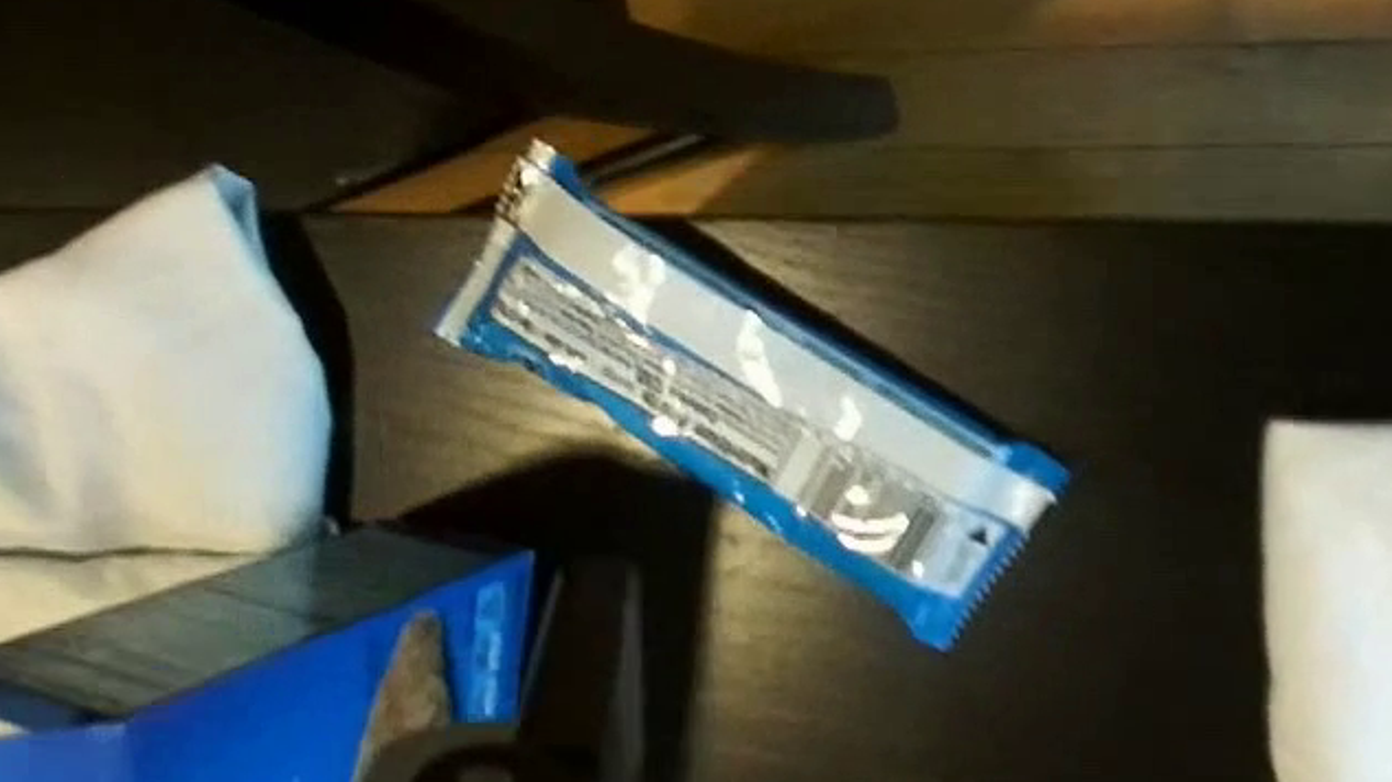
What gripper opening do I need for the chocolate bar at column 749, row 400?
=> 4.7 cm
Please tell me how long the chocolate bar at column 749, row 400 is.
=> 14.3 cm
depth of the chocolate bar at column 749, row 400
=> 36.2 cm
